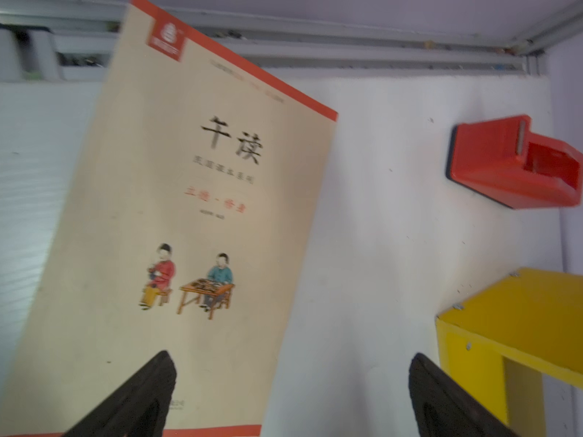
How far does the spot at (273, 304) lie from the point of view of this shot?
20.1 centimetres
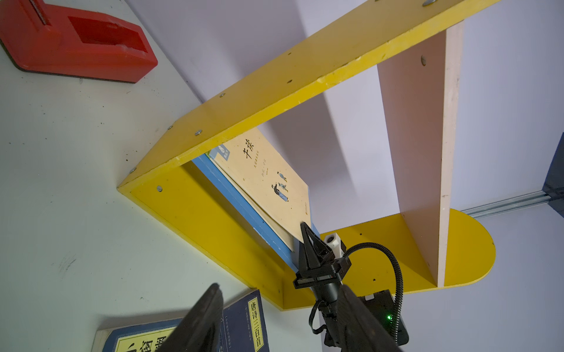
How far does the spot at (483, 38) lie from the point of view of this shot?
46.2 centimetres
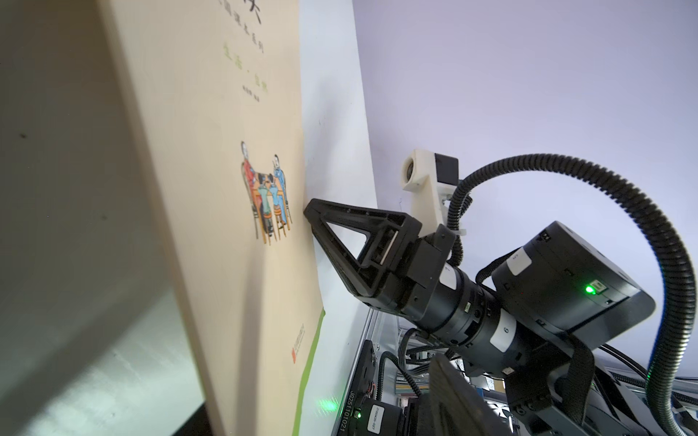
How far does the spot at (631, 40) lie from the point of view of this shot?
31.3 centimetres
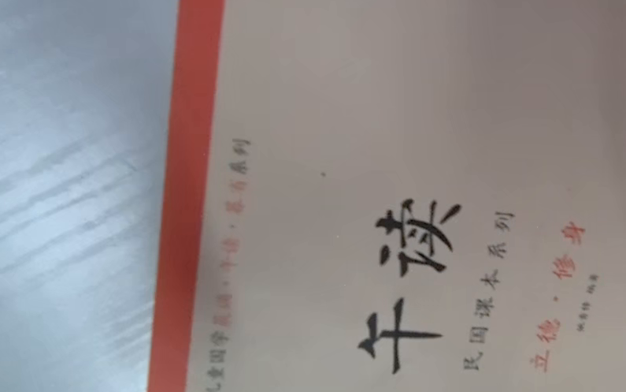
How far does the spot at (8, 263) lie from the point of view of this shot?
12.7 centimetres
